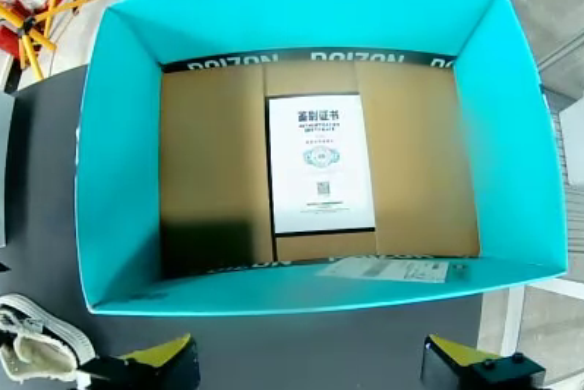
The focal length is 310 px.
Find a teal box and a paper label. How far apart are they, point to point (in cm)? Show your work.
Teal box: at (166, 31), depth ≈ 25.3 cm
Paper label: at (321, 185), depth ≈ 34.3 cm
Gap across the image ≈ 23.6 cm
Depth gap = 34.3 − 25.3 = 9.0 cm
Total distance = √(gap across the image² + depth gap²) = √(23.6² + 9.0²) = 25.3 cm
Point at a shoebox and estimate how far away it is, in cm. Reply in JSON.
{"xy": [308, 157], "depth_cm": 34.3}
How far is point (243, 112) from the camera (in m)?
0.34
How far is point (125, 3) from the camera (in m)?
0.19
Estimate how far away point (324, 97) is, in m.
0.34
